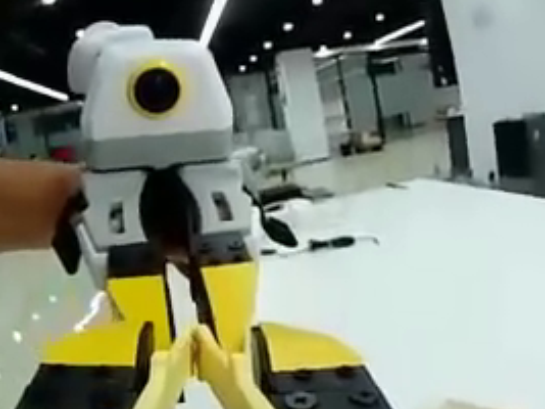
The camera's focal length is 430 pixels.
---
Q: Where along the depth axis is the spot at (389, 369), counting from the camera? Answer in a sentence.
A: The camera is separated from the spot at (389, 369) by 0.62 meters.
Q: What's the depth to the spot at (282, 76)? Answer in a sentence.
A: The spot at (282, 76) is at a depth of 5.39 meters.
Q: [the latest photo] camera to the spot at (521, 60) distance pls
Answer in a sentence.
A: Measured from the camera, the spot at (521, 60) is 2.55 meters away.
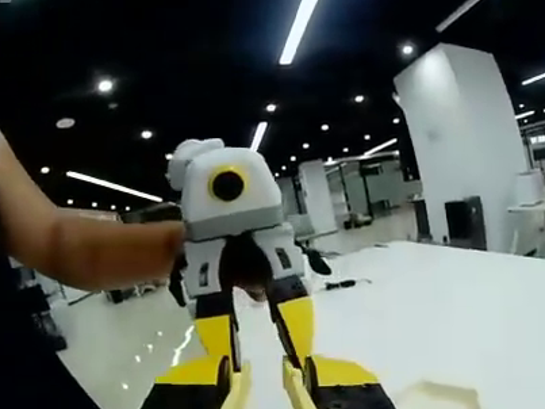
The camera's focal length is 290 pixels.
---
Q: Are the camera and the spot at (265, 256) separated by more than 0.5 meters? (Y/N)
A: N
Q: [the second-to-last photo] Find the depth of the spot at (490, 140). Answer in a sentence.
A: Along the camera's viewing axis, the spot at (490, 140) is 3.06 meters out.
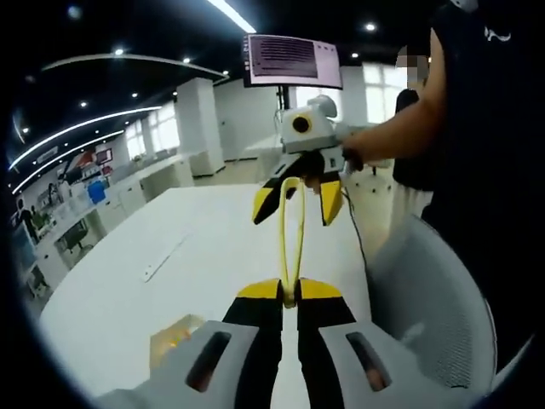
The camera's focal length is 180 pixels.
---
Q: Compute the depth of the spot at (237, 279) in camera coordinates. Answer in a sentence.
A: The estimated depth of the spot at (237, 279) from the camera is 0.40 meters.
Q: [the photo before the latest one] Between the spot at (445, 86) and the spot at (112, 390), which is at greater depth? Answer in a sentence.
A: In terms of distance to the camera, between the spot at (445, 86) and the spot at (112, 390) the larger belongs to the spot at (445, 86).
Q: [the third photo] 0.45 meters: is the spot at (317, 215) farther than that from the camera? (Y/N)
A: Y
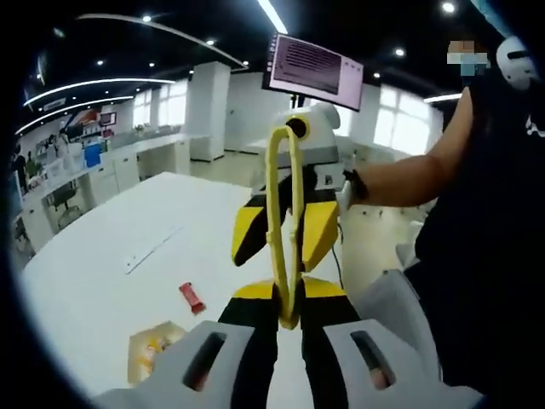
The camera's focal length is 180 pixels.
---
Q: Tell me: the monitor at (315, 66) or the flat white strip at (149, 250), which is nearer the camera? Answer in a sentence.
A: Between the monitor at (315, 66) and the flat white strip at (149, 250), the lens is nearest to the flat white strip.
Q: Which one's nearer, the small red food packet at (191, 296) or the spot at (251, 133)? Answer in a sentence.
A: Of the small red food packet at (191, 296) and the spot at (251, 133), the one in front from the camera's view is the small red food packet at (191, 296).
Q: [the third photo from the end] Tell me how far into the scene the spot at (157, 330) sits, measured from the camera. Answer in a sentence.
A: The spot at (157, 330) is at a depth of 3.29 meters.
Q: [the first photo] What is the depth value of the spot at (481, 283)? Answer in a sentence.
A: The distance from the camera to the spot at (481, 283) is 0.83 meters.
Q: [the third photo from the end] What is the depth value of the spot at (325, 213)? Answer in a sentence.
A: The distance between the camera and the spot at (325, 213) comes out to 5.63 meters.
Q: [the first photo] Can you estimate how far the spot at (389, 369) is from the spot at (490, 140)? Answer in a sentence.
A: The estimated distance from the spot at (389, 369) to the spot at (490, 140) is 2.97 meters.
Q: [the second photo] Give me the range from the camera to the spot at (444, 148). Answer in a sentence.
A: In camera coordinates, the spot at (444, 148) has a depth of 2.74 meters.
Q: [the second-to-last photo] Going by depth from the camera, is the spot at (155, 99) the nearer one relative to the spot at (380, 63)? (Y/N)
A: N
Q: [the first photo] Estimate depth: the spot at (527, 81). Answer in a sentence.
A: The spot at (527, 81) has a depth from the camera of 2.55 meters.
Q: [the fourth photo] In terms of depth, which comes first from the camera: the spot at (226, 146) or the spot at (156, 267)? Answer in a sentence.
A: Of the spot at (156, 267) and the spot at (226, 146), the one nearer the lens is the spot at (156, 267).
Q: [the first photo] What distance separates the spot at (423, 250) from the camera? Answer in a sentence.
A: The camera sees the spot at (423, 250) at a depth of 1.09 meters.
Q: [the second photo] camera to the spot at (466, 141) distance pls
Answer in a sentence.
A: The spot at (466, 141) appears at a camera distance of 2.39 meters.
